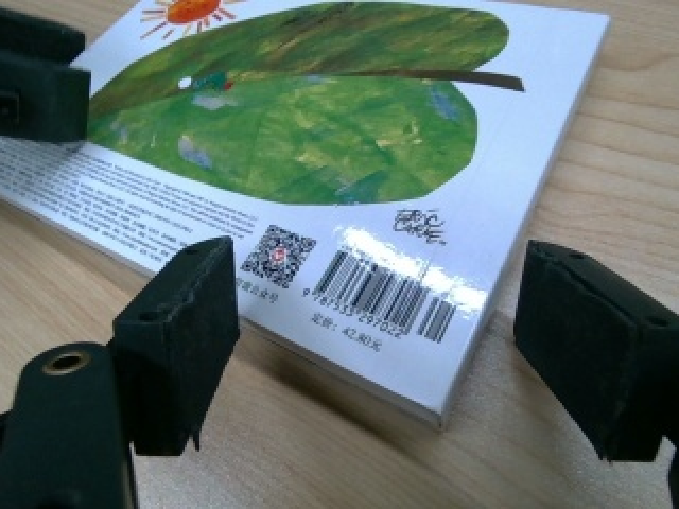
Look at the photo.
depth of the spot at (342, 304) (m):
0.11
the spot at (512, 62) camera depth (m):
0.13
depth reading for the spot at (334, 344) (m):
0.10
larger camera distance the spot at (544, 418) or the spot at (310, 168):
spot at (310, 168)
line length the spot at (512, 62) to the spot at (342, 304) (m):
0.09
